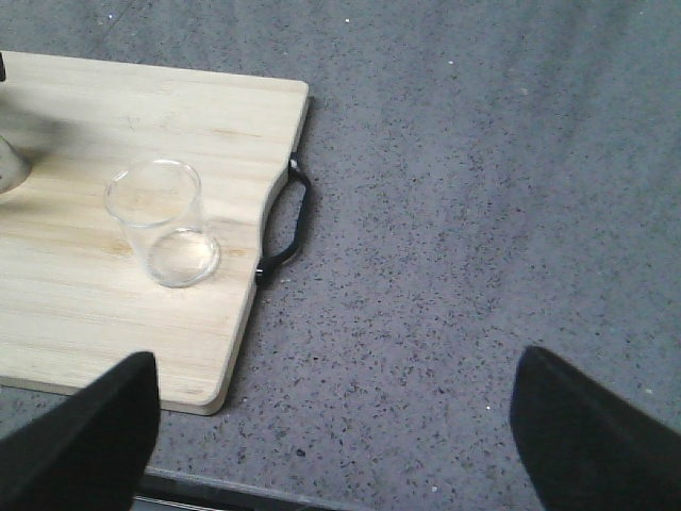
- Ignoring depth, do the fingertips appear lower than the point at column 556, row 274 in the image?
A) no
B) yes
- B) yes
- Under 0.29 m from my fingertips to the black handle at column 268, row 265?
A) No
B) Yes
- B) Yes
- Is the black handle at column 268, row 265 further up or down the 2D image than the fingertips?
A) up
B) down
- A) up
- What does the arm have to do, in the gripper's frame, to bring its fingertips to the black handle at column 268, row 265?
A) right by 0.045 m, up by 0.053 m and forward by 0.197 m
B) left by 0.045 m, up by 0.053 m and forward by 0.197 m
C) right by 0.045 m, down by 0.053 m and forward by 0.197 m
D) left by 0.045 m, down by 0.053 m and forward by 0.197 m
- D) left by 0.045 m, down by 0.053 m and forward by 0.197 m
